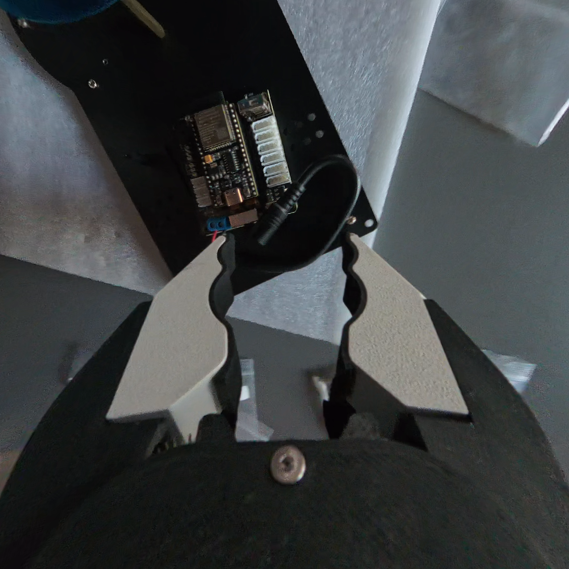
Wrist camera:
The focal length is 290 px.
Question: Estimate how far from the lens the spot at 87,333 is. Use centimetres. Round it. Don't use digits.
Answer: Twenty-three centimetres

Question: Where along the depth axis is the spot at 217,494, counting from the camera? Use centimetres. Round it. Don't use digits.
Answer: Five centimetres

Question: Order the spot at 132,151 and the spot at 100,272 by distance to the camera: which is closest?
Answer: The spot at 132,151

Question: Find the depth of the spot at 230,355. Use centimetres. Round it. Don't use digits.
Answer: Eight centimetres

